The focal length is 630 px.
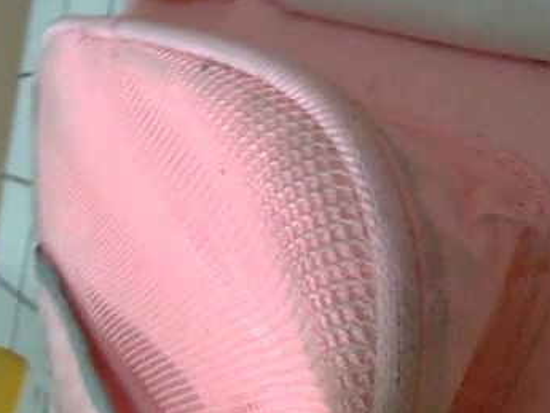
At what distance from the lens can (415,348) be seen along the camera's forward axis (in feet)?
0.245

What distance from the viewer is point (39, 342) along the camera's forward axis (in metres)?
0.544

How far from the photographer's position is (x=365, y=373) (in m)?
0.077

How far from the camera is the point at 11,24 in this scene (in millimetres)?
735

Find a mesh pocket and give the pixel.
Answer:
[220,302]

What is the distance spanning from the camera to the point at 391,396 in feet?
0.240

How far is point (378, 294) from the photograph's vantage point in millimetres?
79
